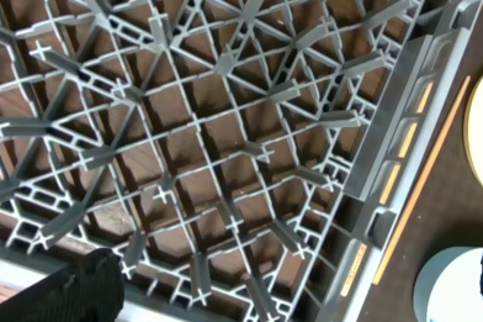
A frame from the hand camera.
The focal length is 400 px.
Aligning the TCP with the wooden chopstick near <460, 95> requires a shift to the right.
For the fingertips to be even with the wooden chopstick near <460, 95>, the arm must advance 0.33 metres.
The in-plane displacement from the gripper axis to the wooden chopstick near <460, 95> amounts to 0.18 metres right and 0.09 metres down.
